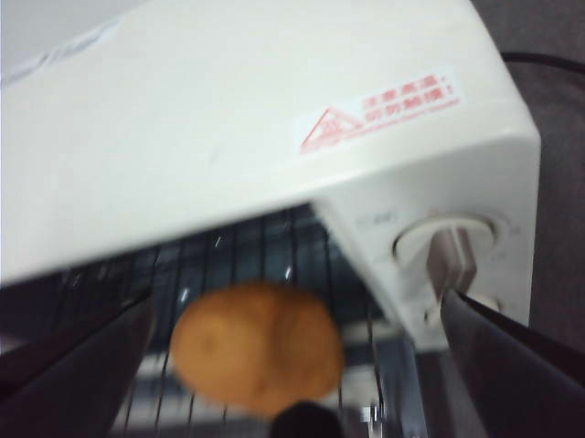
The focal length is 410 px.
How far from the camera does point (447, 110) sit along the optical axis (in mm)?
119

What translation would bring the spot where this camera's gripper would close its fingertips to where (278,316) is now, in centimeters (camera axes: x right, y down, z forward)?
(-1.0, 1.9, 5.2)

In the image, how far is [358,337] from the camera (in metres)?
0.263

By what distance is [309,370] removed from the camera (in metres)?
0.186

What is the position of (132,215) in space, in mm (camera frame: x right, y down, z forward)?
(-61, -1, 151)

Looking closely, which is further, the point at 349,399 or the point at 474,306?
the point at 349,399

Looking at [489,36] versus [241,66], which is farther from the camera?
[241,66]

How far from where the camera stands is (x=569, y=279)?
27.5 cm

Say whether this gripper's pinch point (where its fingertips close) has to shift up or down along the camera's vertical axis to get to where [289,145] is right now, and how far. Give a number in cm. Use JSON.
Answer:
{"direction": "up", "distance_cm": 5.0}

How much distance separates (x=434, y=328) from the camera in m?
0.231

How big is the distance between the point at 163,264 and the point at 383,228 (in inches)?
11.02

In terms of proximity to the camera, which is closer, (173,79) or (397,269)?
(397,269)

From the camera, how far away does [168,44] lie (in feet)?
0.723

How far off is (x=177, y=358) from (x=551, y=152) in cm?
31.7

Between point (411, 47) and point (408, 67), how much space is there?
0.010m

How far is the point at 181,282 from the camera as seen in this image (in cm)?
36.4

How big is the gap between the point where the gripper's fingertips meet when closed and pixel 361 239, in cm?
3.4

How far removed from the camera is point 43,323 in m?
0.307

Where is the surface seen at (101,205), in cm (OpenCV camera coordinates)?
(-7.9, -0.5, 16.4)

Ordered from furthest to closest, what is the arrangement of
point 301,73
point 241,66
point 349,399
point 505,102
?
point 349,399
point 241,66
point 301,73
point 505,102

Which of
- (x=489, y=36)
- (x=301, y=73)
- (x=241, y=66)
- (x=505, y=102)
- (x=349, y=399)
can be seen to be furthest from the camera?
(x=349, y=399)

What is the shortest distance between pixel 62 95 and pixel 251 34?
0.127 m

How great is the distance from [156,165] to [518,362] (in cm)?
13.8

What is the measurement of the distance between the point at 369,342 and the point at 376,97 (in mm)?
176

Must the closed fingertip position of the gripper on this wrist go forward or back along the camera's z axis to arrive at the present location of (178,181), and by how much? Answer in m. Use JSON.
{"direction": "forward", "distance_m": 0.018}

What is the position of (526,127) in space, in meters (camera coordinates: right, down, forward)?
(0.060, -0.024, 0.109)

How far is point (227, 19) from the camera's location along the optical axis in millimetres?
207
